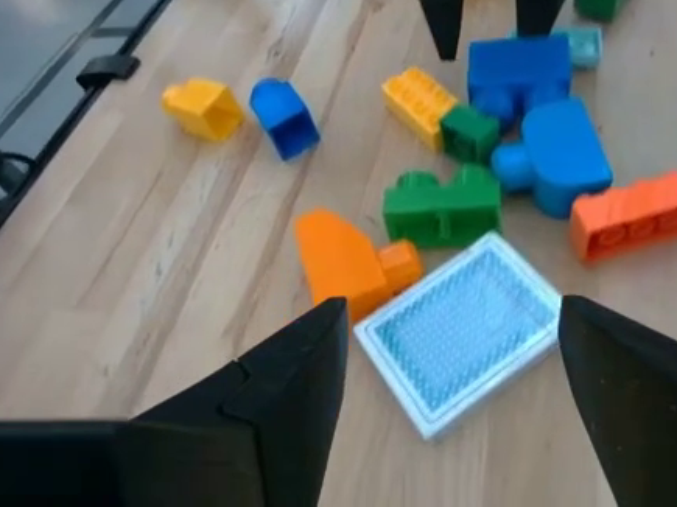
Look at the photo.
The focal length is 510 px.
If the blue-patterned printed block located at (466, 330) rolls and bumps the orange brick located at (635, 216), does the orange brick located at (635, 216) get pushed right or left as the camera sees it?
right
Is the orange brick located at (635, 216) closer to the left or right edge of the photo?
right
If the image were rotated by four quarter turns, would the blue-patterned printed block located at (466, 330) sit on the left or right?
right
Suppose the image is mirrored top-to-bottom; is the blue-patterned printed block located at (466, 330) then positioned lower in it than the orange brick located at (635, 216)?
no
